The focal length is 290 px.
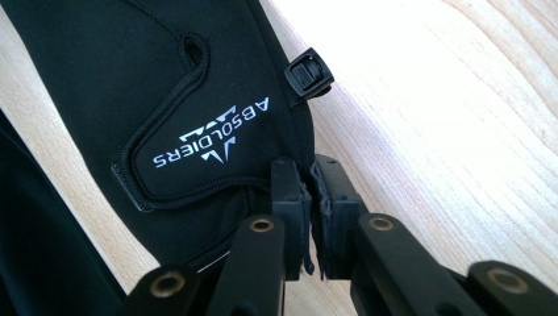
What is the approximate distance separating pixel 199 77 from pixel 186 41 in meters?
0.016

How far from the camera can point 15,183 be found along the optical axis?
0.556ft

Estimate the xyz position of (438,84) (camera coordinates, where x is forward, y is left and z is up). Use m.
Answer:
(0.149, -0.085, 0.039)

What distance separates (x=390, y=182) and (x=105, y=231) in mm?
152

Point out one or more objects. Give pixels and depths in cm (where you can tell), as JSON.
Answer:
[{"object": "glove", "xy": [132, 79], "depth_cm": 11.4}, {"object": "small black clip", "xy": [309, 74]}]

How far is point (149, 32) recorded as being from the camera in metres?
0.112

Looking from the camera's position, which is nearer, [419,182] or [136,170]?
[136,170]

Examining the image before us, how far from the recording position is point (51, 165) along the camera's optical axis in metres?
0.157

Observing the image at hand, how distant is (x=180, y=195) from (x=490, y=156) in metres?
0.151

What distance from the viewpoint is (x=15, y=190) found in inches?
6.65

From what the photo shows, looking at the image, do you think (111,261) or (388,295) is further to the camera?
(111,261)

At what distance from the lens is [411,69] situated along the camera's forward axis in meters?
0.150

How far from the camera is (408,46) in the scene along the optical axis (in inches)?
5.95

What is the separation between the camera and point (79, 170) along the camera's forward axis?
156 millimetres

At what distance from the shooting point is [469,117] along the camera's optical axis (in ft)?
0.482

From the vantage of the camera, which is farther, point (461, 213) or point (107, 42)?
point (461, 213)

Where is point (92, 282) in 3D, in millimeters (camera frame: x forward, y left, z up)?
(164, 107, -72)

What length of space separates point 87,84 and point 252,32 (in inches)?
2.81
